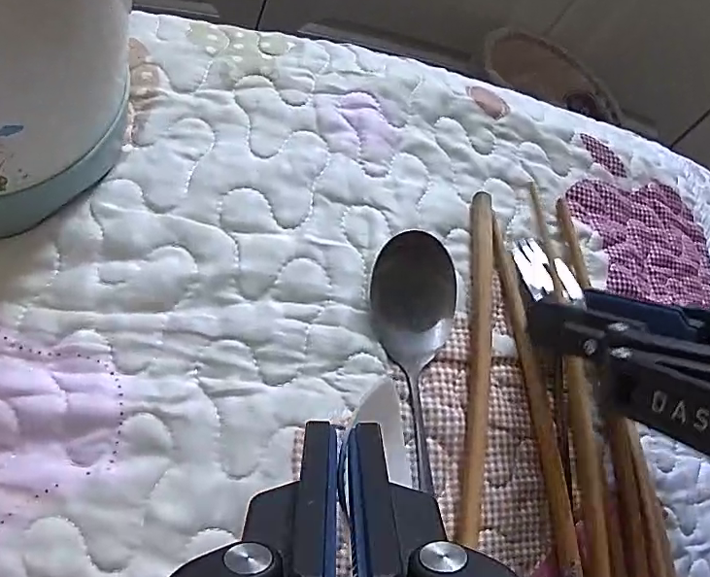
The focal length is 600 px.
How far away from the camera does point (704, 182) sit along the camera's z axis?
0.382 meters

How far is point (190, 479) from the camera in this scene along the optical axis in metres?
0.174

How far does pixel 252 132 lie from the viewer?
0.244 m

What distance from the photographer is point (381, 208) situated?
0.249 meters

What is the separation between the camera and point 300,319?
21.3 cm

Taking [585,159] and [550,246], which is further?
[585,159]

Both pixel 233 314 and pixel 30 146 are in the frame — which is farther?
pixel 233 314

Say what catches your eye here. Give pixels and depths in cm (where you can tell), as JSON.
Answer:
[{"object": "metal spoon", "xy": [415, 297], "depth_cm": 22.6}, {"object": "white spoon", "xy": [388, 433]}, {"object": "fork", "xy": [534, 263], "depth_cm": 27.2}]

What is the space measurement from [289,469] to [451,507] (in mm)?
61

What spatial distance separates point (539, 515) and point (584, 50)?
95.8 cm

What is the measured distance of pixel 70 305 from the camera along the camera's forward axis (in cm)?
18.5

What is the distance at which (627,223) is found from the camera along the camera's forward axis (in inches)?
12.44

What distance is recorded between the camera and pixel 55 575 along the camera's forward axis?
0.144m

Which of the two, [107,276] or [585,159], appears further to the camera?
[585,159]

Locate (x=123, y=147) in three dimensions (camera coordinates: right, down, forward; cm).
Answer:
(-9.2, -5.7, 22.3)

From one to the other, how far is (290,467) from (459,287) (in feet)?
0.351

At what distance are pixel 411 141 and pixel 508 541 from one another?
17.9 cm

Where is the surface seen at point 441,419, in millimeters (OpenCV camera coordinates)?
(32, 48, 216)
